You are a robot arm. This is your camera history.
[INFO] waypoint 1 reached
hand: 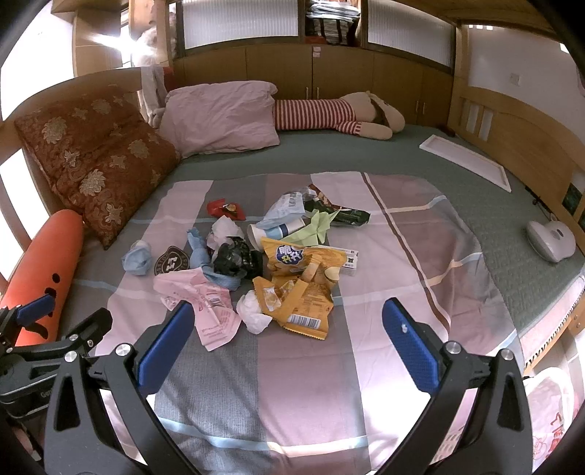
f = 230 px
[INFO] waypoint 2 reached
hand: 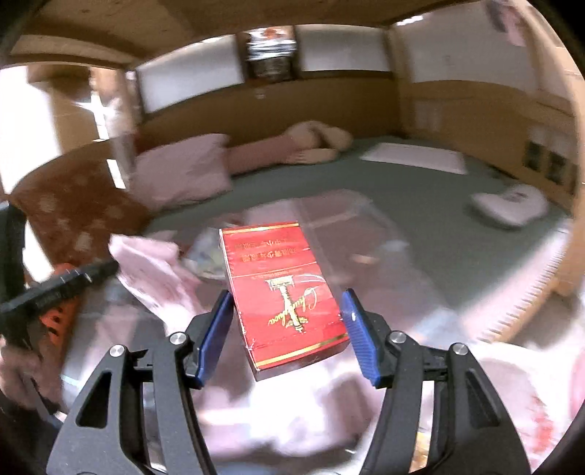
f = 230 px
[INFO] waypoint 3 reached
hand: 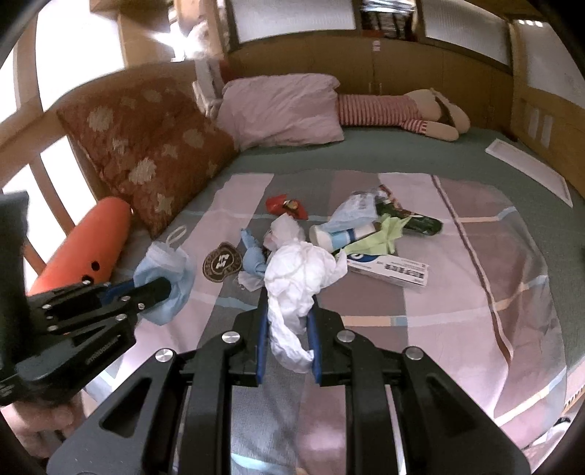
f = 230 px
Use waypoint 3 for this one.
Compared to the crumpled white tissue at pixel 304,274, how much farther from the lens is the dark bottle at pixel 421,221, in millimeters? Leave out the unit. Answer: 220
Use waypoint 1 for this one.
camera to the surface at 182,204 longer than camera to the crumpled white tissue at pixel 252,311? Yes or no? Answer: yes
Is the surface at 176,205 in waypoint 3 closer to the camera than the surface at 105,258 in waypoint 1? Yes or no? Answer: no
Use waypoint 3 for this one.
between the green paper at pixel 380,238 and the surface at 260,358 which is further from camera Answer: green paper at pixel 380,238
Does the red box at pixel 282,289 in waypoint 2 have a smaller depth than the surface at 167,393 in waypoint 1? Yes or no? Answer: yes
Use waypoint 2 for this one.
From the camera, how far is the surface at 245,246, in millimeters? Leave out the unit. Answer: 140
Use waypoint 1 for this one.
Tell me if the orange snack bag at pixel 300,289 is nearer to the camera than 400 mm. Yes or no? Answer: yes
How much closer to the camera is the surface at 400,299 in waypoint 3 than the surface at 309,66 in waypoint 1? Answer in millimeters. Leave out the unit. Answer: 753
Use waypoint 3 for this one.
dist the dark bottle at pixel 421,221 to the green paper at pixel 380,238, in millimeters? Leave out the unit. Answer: 99
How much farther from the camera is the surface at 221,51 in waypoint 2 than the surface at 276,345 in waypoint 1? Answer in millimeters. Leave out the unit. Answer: 813
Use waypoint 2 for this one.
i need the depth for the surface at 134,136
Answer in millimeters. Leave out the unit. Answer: 1094
